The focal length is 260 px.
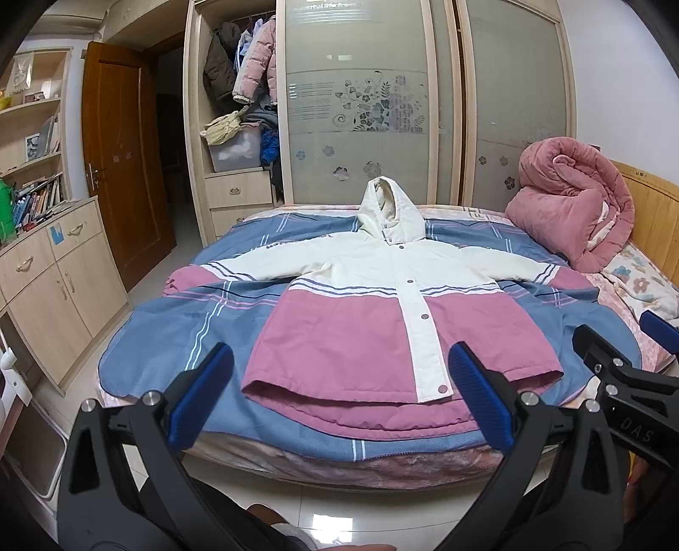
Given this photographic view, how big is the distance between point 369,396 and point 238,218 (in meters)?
1.425

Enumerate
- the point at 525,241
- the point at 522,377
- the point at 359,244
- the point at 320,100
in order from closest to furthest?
the point at 522,377
the point at 359,244
the point at 525,241
the point at 320,100

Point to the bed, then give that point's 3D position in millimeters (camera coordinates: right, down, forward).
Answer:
(425, 466), at (139, 324, 319)

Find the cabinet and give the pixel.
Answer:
(51, 280)

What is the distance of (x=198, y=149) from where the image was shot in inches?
50.18

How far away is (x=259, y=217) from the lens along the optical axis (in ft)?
3.622

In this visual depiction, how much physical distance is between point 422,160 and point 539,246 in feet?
2.408

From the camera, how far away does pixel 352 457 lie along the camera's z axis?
306 millimetres

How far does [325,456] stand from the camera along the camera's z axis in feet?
1.003

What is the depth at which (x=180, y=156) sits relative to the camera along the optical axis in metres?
2.616

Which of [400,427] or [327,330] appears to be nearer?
[400,427]

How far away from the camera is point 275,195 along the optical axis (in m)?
1.428

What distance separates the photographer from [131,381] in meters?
0.334

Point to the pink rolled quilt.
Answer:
(573, 208)

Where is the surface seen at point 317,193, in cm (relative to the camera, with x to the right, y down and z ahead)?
(-12.1, -40.9, 136.2)

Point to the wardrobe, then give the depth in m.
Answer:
(357, 106), 1.128 m

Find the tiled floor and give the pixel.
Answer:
(331, 509)

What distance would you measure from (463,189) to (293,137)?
3.177 ft

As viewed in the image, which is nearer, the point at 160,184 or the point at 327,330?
the point at 327,330

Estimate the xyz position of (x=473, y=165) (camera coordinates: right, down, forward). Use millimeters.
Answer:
(736, -572, 1223)

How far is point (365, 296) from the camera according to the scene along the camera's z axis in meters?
0.561

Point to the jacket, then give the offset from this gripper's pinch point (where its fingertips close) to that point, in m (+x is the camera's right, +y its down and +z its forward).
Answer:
[382, 314], offset (0.082, 0.052, 0.365)

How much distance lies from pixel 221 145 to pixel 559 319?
1.709 meters
